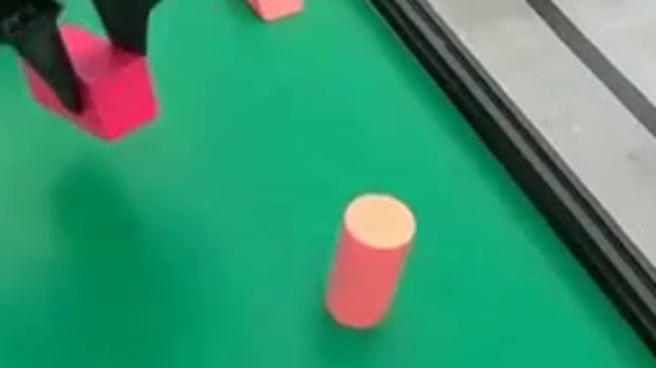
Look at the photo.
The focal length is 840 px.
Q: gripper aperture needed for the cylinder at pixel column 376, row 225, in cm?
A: Roughly 2.9 cm.
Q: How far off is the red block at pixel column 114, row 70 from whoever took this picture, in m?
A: Around 0.343 m.
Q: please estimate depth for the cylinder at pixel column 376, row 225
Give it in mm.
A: 338 mm or so.
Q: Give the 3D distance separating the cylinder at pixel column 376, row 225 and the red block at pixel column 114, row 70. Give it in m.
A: It comes to 0.125 m.
